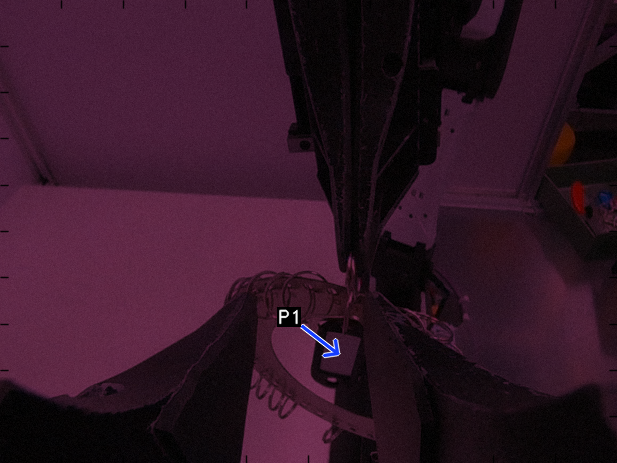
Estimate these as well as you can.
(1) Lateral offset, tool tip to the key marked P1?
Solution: right: 1.0cm
